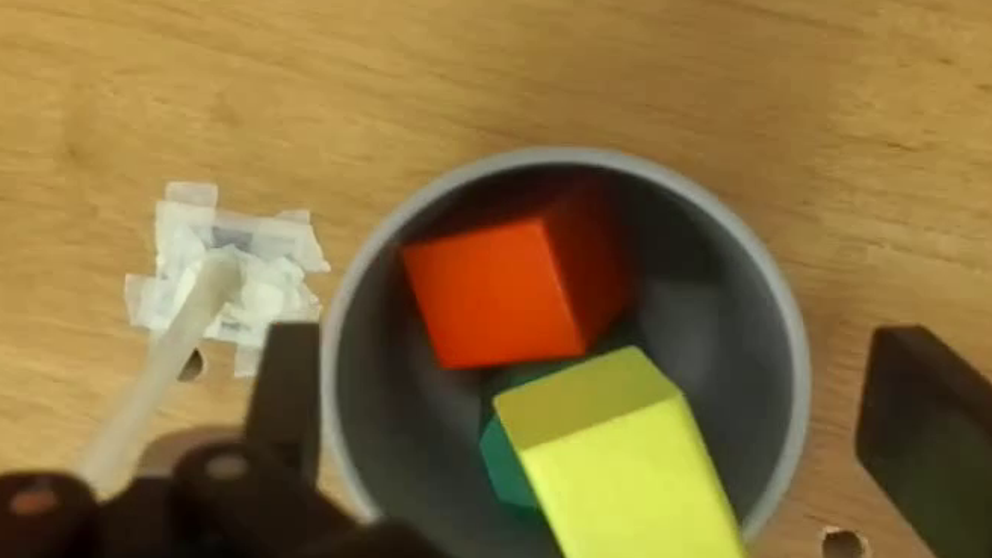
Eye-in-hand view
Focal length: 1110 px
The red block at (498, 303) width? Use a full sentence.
The estimated width of the red block at (498, 303) is 30 mm.
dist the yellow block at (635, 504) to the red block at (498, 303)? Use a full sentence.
In the real scene, the yellow block at (635, 504) and the red block at (498, 303) are separated by 45 mm, point to point.
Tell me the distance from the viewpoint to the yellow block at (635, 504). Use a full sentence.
The range from the camera to the yellow block at (635, 504) is 191 mm.
